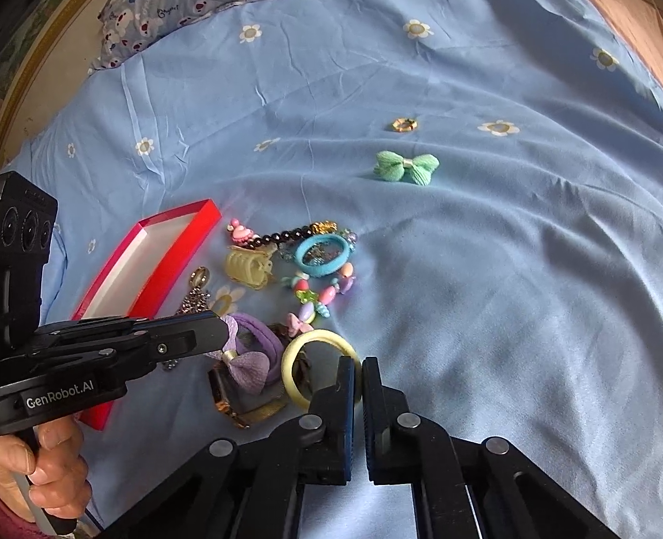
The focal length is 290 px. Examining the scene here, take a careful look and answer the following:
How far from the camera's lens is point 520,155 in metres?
0.194

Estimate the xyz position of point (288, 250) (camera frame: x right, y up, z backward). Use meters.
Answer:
(-0.034, 0.015, -0.225)

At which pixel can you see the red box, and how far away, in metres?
[160, 268], 0.260 metres

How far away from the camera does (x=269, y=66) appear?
0.445 meters

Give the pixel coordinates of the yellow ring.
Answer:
(301, 357)

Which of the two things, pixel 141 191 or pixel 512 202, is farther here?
pixel 141 191

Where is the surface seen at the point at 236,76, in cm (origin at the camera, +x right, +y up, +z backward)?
(-19.6, 38.7, -46.1)

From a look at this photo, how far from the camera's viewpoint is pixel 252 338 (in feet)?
0.549

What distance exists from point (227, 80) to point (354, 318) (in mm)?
561

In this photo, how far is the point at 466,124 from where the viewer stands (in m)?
0.272

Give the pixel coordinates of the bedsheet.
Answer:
(489,273)

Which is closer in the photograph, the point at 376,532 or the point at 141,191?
the point at 376,532

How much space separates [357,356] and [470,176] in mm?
156

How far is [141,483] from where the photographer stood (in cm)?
11.8

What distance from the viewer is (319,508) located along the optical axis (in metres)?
0.088

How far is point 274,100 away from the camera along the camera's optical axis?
456 mm

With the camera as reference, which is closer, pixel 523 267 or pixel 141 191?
pixel 523 267

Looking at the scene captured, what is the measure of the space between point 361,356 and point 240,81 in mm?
564

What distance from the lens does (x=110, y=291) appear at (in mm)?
347

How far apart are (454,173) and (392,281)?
0.353 feet

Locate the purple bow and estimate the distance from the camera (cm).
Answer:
[247, 365], 13.8 cm
